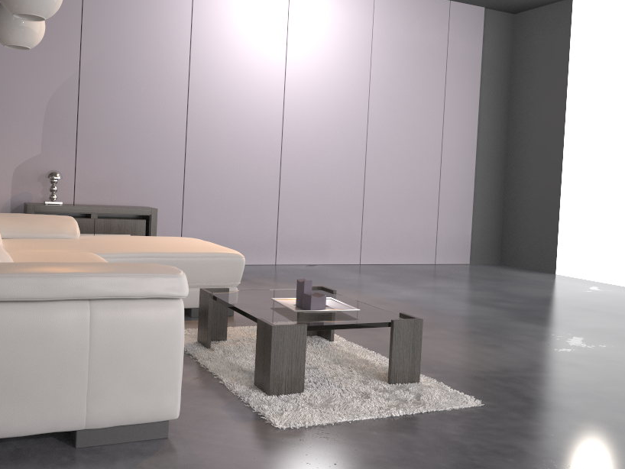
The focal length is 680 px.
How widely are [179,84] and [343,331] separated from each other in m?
3.41

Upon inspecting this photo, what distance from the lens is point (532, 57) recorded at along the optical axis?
783cm

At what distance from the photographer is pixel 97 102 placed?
596 centimetres

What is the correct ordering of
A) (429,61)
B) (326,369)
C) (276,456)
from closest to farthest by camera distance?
(276,456) → (326,369) → (429,61)

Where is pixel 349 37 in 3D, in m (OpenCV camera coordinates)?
(0.39, -2.07, 7.06)

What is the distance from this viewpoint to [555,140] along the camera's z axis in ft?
24.7

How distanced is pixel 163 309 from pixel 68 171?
425cm

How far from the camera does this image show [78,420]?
6.56ft

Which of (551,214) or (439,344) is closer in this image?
(439,344)

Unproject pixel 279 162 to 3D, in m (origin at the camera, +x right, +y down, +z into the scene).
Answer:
(-0.34, -0.73, 6.82)

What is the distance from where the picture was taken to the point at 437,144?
769 centimetres

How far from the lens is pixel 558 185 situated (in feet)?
24.5

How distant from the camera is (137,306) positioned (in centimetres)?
206

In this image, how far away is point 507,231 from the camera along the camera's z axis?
26.8 feet

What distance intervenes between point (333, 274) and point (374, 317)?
3.48 meters

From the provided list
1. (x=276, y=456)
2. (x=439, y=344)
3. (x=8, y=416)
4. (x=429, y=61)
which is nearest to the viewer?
(x=8, y=416)

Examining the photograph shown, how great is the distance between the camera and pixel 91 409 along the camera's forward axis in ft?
6.59

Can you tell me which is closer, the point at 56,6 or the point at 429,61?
the point at 56,6

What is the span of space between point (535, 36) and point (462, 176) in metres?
1.81

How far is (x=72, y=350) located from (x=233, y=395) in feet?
2.70

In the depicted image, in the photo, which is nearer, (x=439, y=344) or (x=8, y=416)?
(x=8, y=416)

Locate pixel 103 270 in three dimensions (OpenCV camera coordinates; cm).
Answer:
(-63, 11, 203)

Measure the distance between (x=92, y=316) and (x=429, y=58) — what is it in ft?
20.6
